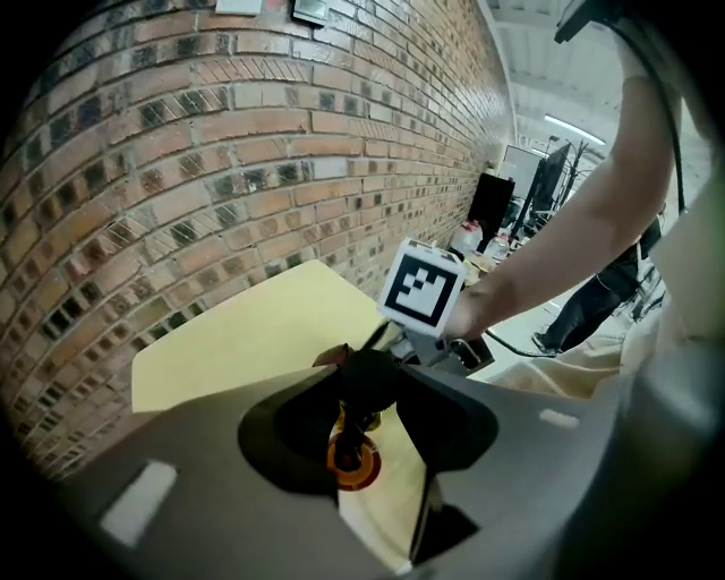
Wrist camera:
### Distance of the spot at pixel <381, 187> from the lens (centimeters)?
That's 60.0 cm.

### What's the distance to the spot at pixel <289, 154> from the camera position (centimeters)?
It's 32.2 cm away.

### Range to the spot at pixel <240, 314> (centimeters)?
It's 34.9 cm away.

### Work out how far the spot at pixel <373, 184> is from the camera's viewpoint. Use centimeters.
The spot at pixel <373, 184> sits about 56.2 cm away.

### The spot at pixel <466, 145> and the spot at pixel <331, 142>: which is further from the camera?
The spot at pixel <466, 145>.

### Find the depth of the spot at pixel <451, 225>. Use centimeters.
The camera is 153.8 cm from the spot at pixel <451, 225>.

